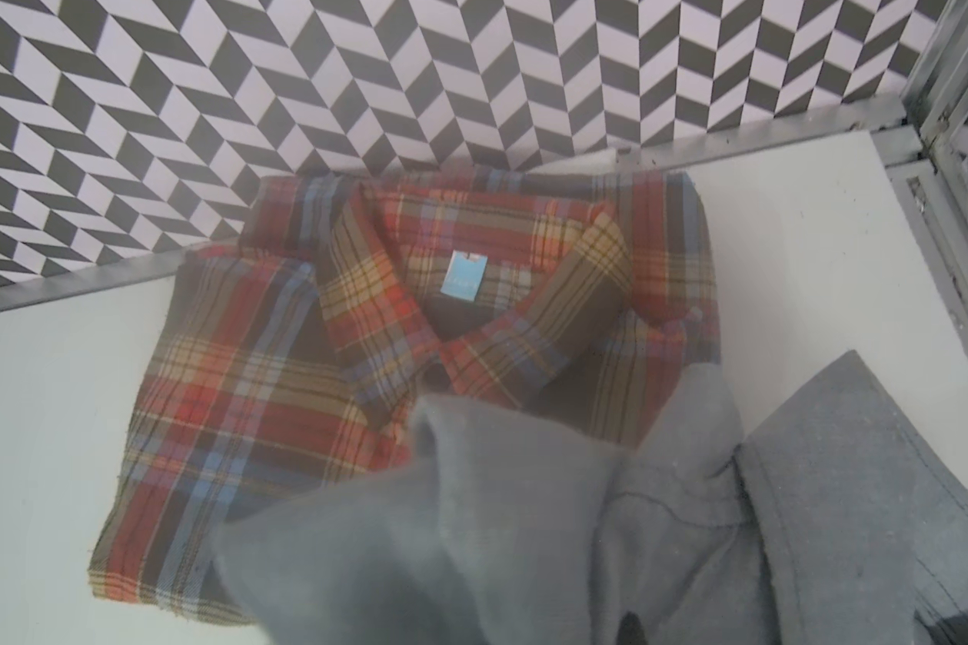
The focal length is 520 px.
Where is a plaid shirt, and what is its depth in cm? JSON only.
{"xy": [333, 384], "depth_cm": 29.9}
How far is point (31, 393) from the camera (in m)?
0.40
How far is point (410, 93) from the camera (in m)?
0.32
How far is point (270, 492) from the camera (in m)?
0.28
